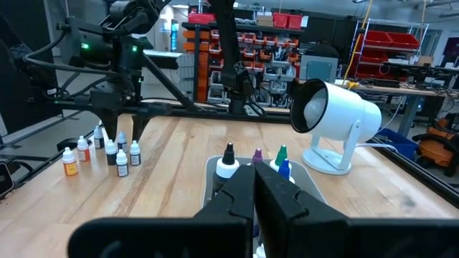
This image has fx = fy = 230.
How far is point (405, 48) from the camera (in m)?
3.621
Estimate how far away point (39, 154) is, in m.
2.053
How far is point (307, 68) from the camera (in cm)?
226.0
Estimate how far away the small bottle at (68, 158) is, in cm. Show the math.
Actual size ≈ 4.9 cm
Endpoints: (66, 147), (71, 175)
Size in the image = √((71 − 66)² + (175 − 147)²) = 28 px
Distance = focal length × actual size ÷ size in the image = 230 × 4.9 ÷ 28 = 40.2 cm
